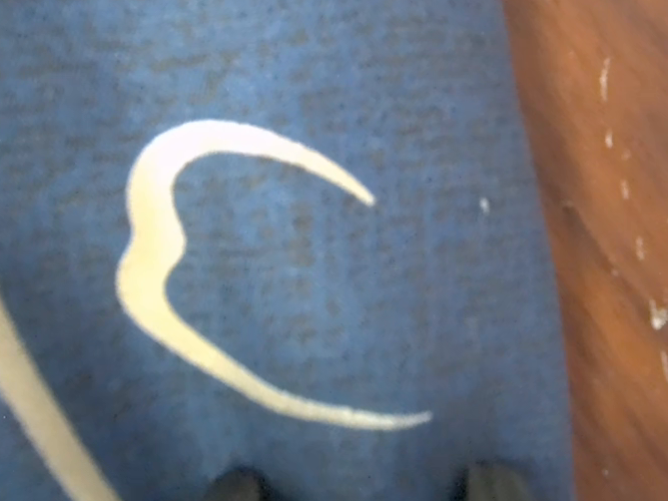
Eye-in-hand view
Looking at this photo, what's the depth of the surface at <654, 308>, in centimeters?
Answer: 11.6
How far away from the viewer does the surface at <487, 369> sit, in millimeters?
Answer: 97
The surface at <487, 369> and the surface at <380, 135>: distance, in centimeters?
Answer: 3.4
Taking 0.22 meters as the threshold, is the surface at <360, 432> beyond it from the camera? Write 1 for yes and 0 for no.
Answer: 0
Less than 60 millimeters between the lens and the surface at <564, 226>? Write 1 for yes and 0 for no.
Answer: 0
